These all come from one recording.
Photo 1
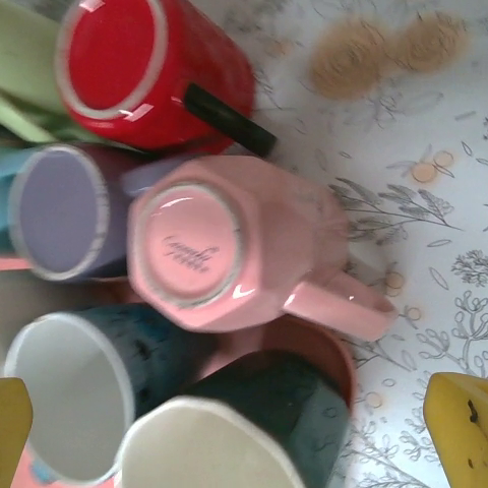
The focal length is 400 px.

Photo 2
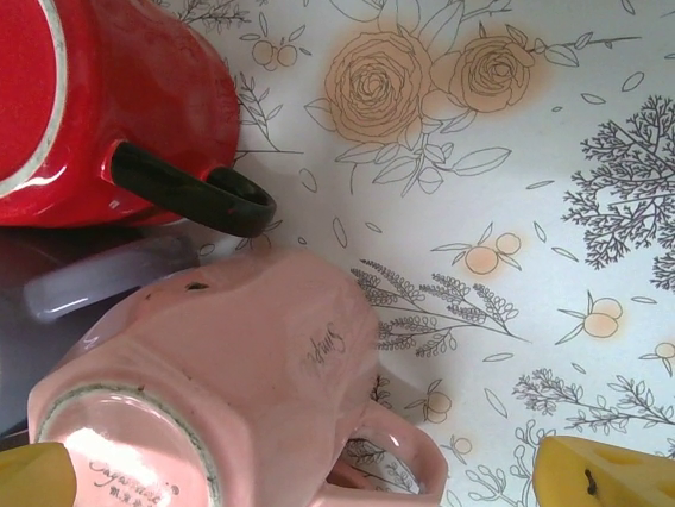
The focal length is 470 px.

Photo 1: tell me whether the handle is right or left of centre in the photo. right
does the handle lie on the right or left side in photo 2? left
